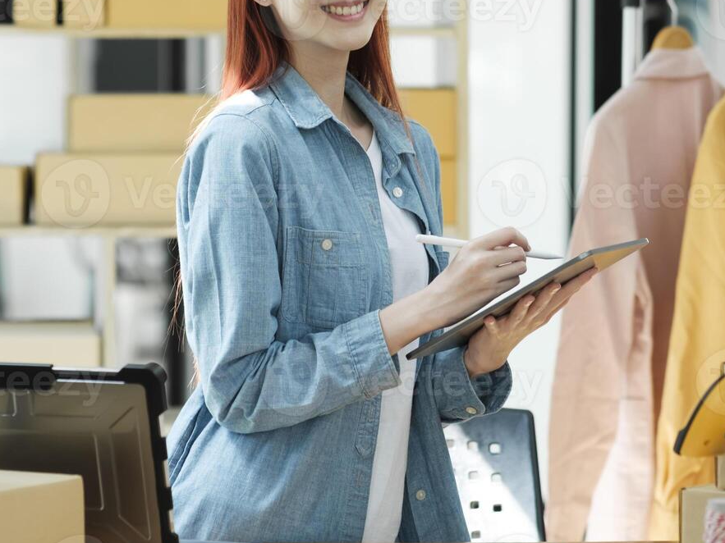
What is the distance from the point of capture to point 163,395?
140 centimetres

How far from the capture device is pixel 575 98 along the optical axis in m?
3.83

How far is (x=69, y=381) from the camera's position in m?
1.42

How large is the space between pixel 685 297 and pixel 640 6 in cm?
63

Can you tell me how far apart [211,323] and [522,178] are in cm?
232

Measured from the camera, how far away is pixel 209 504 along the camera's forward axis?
1688 mm

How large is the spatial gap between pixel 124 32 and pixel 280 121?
1.51 meters

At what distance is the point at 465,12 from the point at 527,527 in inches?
60.3

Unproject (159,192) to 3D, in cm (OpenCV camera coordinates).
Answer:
(-48, -19, 314)

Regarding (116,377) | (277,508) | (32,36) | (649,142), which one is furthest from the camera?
(32,36)

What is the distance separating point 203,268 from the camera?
1.63 metres

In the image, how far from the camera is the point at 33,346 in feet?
10.2

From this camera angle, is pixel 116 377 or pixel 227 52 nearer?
pixel 116 377

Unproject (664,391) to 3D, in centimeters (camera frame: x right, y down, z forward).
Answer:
(58, 23, 258)

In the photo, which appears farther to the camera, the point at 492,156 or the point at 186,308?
the point at 492,156

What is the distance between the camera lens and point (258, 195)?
1634 millimetres

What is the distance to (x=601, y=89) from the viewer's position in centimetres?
373

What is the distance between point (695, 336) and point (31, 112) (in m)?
1.86

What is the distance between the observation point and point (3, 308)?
11.4ft

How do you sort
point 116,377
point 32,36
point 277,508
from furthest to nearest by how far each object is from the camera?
point 32,36 → point 277,508 → point 116,377

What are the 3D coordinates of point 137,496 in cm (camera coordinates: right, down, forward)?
(-24, 24, 143)

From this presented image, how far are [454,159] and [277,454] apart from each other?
1634 mm
